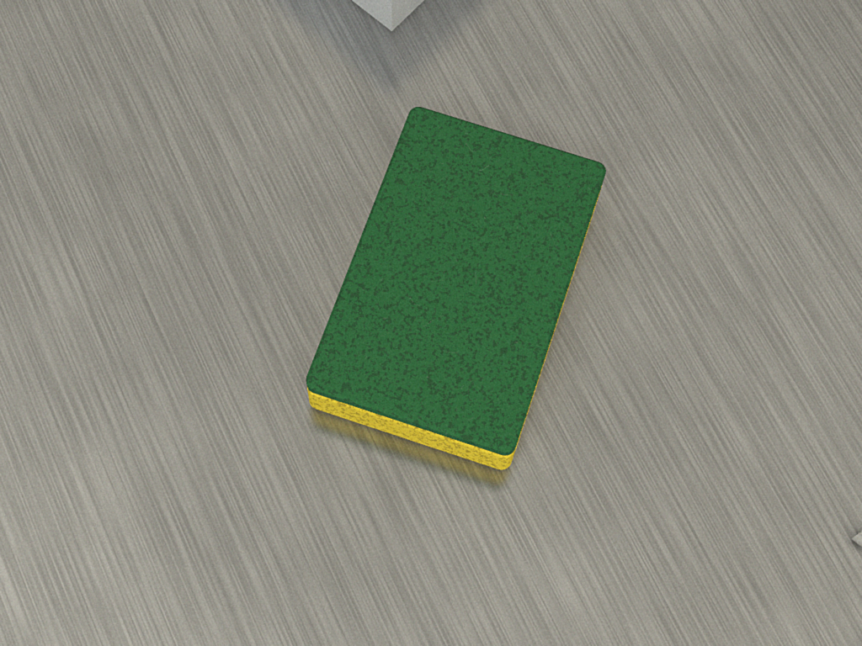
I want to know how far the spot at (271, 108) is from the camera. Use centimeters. approximately 57.8 centimeters
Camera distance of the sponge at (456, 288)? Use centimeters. approximately 52.7 centimeters
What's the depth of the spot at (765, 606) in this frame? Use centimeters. approximately 51.5 centimeters
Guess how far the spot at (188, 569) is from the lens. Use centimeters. approximately 51.4 centimeters
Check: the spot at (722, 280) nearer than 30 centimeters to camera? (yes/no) no
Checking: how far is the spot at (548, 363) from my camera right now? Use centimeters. approximately 54.4 centimeters
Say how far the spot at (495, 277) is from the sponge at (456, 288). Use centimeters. approximately 1.4 centimeters
